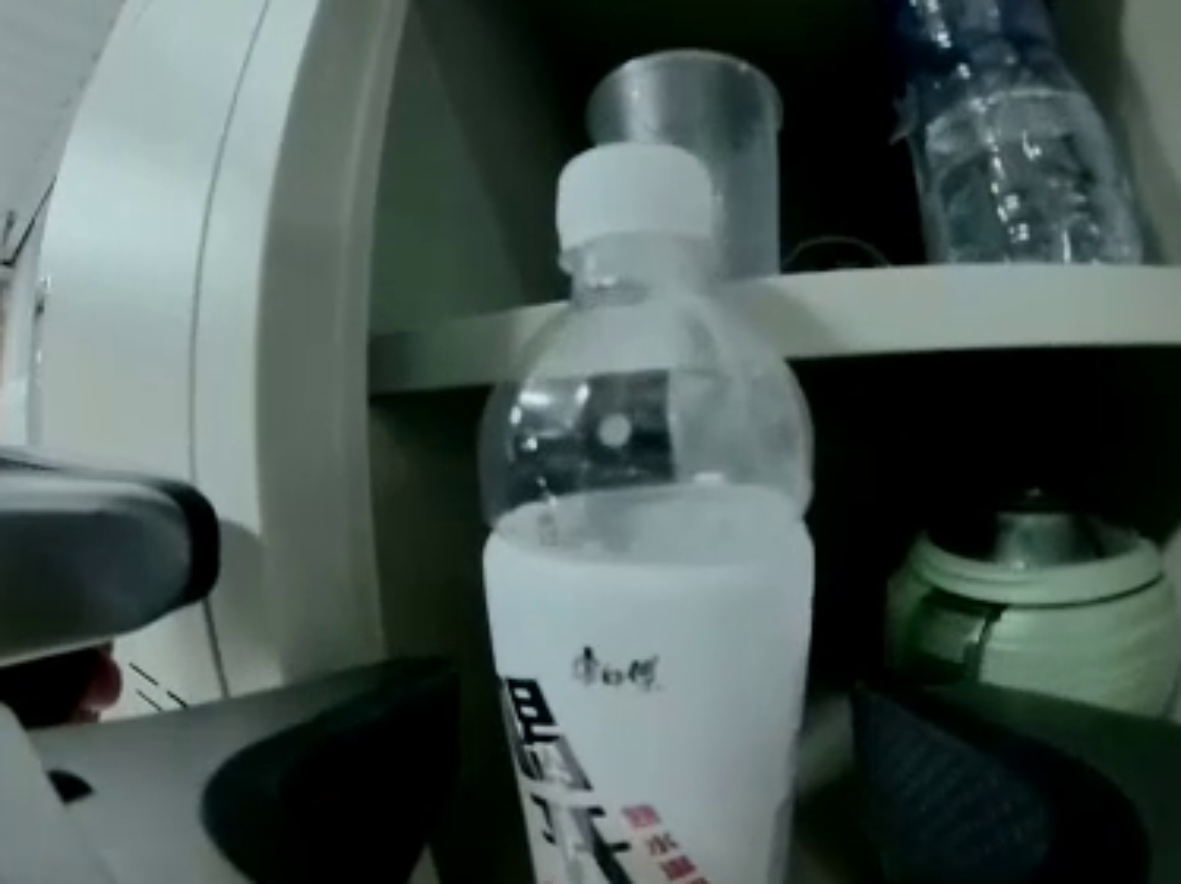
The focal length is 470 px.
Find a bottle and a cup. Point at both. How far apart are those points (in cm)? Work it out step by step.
Bottle: at (642, 453), depth ≈ 6.2 cm
Cup: at (705, 105), depth ≈ 12.2 cm
Difference in the image plane ≈ 10.2 cm
Depth difference = 12.2 - 6.2 = 6.0 cm
Total distance = sqrt(difference in the image plane^2 + depth difference^2) = sqrt(10.2^2 + 6.0^2) = 11.8 cm
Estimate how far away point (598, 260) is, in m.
0.074
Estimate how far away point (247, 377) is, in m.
0.082
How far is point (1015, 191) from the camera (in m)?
0.113
